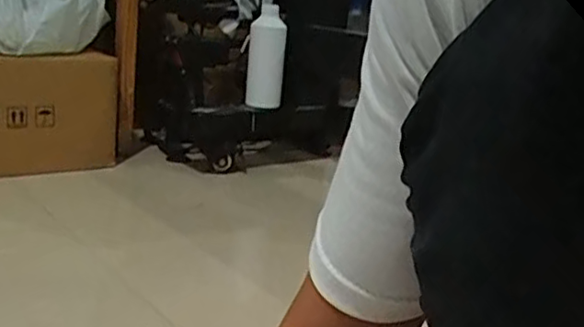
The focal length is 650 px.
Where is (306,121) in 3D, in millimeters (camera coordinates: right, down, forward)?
(36, -102, 1584)

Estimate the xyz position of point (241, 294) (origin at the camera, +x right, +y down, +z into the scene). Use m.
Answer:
(-0.103, 0.266, 1.319)

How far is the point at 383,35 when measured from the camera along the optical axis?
30.5 cm

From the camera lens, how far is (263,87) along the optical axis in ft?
4.882

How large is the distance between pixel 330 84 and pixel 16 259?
34.72 inches

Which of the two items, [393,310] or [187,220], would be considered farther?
[187,220]

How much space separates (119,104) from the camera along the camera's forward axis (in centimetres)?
147.2

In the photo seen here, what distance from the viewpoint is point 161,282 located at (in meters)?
1.167

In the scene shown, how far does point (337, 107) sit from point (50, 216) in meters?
0.792

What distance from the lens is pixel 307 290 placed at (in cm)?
40.4

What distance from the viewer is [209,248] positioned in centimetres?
125.1

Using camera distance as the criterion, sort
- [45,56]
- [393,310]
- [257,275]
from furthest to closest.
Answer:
1. [257,275]
2. [45,56]
3. [393,310]

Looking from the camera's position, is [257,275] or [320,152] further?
[320,152]

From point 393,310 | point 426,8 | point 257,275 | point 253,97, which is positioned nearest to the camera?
point 426,8

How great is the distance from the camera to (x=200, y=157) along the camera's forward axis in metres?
1.511

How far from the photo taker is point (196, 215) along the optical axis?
1.235m

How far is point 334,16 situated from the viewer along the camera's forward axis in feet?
5.096

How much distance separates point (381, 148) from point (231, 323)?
104.2 centimetres

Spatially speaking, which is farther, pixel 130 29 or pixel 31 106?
pixel 130 29

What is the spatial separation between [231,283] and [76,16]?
0.621 meters

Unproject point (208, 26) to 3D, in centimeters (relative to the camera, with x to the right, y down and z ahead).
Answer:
(-20.8, -34.1, 160.6)

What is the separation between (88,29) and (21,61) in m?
0.242

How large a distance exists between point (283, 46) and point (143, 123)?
1.277 feet
